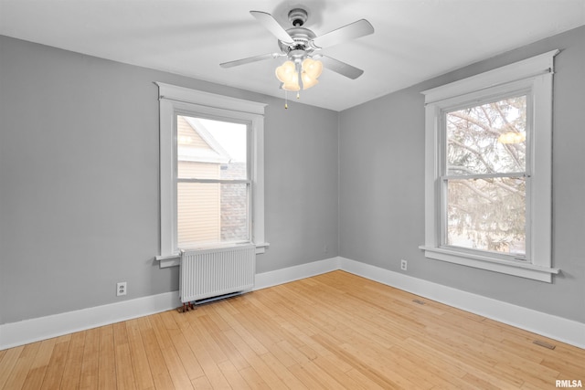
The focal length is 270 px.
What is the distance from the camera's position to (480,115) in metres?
2.89

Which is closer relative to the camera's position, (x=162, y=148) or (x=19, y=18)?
(x=19, y=18)

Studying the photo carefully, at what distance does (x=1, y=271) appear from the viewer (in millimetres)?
2279

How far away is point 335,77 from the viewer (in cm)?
316

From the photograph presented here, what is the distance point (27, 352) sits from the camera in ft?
7.28

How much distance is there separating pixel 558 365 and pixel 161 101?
13.8 ft

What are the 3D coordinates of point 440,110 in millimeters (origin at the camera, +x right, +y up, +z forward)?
(1753, 998, 3209)

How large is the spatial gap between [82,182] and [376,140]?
3.55 m

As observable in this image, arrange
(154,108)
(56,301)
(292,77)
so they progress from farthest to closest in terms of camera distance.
(154,108)
(56,301)
(292,77)

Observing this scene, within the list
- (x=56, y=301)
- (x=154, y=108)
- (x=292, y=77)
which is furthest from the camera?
(x=154, y=108)

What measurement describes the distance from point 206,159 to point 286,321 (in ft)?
6.81

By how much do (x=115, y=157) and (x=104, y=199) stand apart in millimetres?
436

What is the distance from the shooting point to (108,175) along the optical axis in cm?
271

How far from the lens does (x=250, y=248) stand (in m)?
3.44

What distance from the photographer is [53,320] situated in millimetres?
2451

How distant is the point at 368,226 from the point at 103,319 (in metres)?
3.38

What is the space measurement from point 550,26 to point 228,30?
8.71 ft

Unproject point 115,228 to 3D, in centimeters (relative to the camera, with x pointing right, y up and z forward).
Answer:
(-180, -34, 275)

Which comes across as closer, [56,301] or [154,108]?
[56,301]

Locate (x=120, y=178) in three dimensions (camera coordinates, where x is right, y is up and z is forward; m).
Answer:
(-1.76, 0.17, 2.77)

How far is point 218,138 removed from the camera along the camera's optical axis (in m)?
3.39

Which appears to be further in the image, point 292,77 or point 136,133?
point 136,133

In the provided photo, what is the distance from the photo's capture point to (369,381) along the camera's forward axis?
6.12 ft
